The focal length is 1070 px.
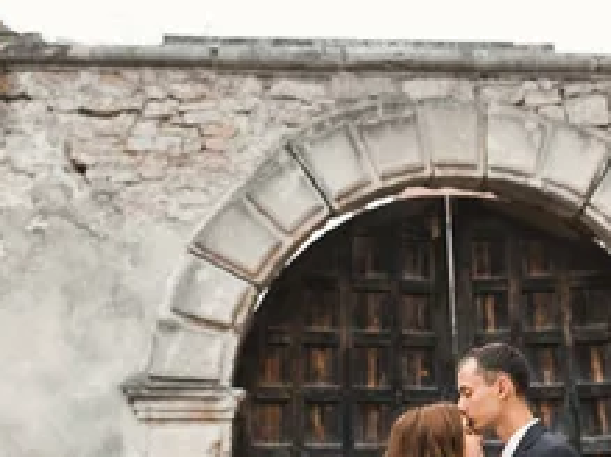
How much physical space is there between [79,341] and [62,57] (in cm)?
160

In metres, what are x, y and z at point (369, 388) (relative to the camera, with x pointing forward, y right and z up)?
(6.42, 0.39, -0.97)

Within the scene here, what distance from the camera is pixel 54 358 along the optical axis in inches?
224

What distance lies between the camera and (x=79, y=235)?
5854 mm

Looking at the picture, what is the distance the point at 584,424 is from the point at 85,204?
3.17 meters

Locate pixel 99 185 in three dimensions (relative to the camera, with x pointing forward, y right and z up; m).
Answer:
(5.94, -1.12, 0.23)

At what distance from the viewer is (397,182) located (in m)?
5.98

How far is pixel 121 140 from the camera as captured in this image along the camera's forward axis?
6018 mm

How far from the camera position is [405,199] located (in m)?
6.73

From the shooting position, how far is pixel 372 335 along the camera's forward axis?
651cm

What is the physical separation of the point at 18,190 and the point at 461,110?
250 centimetres

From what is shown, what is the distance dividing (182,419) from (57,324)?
846 millimetres

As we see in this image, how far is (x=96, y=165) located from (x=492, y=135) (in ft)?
7.26

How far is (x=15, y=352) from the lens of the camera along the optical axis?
568cm

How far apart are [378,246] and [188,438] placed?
185cm

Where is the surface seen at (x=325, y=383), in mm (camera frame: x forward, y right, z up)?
(6407, 122, -933)

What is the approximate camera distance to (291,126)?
608 cm

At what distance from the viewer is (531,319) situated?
257 inches
